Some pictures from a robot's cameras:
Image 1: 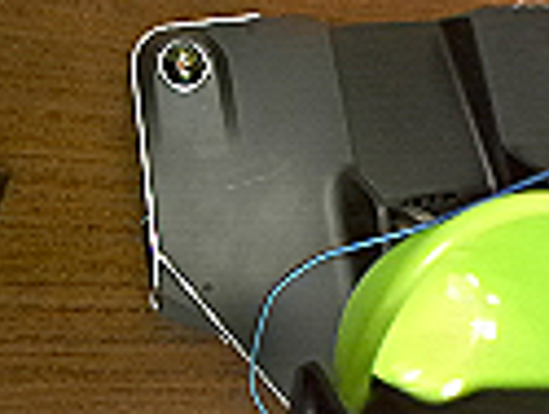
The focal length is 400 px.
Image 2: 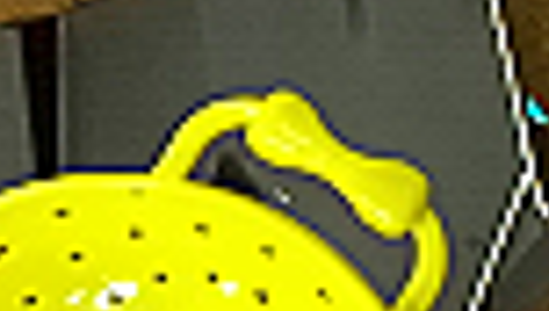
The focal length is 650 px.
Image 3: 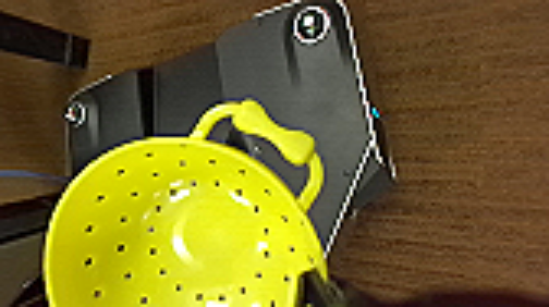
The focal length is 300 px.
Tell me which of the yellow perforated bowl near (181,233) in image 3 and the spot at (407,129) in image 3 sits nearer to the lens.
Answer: yellow perforated bowl near (181,233) in image 3
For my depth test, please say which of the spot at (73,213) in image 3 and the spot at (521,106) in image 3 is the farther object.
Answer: spot at (521,106) in image 3
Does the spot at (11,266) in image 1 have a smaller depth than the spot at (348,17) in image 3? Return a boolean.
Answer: False
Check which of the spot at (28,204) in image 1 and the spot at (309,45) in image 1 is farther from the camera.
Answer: spot at (28,204) in image 1
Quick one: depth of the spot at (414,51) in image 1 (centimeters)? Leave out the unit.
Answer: 54.2
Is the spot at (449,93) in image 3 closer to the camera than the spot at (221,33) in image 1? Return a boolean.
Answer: False
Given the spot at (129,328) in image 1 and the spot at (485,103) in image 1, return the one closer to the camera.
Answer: spot at (485,103) in image 1
